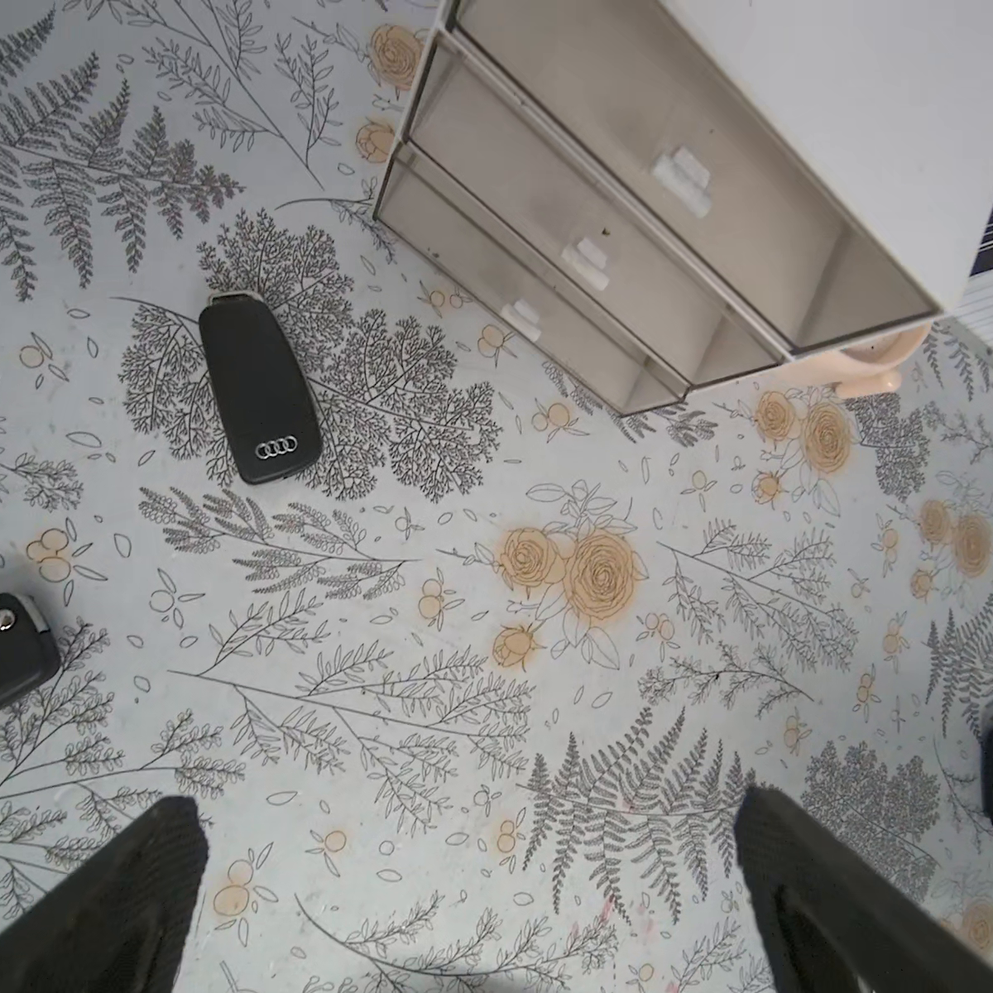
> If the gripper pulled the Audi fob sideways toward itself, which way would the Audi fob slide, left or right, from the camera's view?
right
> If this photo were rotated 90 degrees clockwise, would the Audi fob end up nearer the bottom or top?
top
